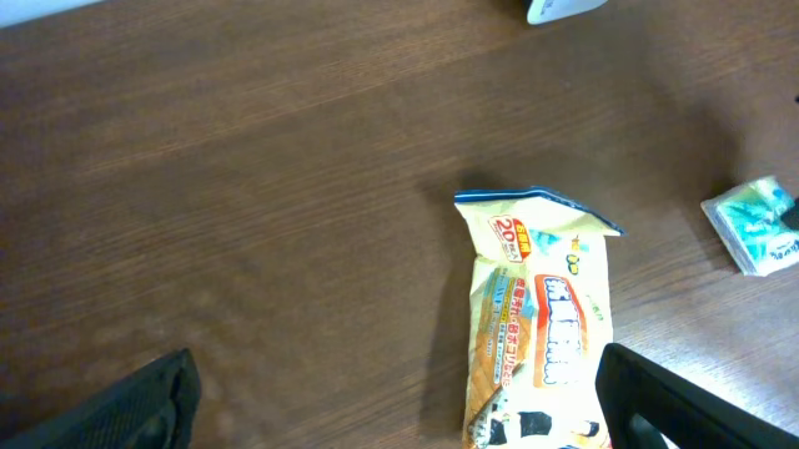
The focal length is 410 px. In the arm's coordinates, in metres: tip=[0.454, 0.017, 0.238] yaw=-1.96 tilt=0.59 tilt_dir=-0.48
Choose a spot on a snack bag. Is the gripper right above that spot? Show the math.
Snack bag: pixel (542, 331)
Where the gripper would land: (382, 304)
Gap right in the picture ~ 0.115 m
Gap up in the picture ~ -0.014 m
Picture right, in the arm's axes = (cos(yaw), sin(yaw)) = (cos(-1.96), sin(-1.96)) = (-0.379, -0.925)
Picture up, in the arm's axes = (-sin(yaw), cos(yaw)) = (0.925, -0.379)
Move = gap right * picture right + gap up * picture up = 0.115 * (-0.379, -0.925) + (-0.014) * (0.925, -0.379) = (-0.057, -0.101) m
Target = tip + move = (0.454, 0.017) + (-0.057, -0.101) = (0.397, -0.084) m
Distance to move = sqrt((-0.057)**2 + (-0.101)**2) = 0.116 m
Lined up (within 0.02 m)? 0.116 >= 0.02, so no
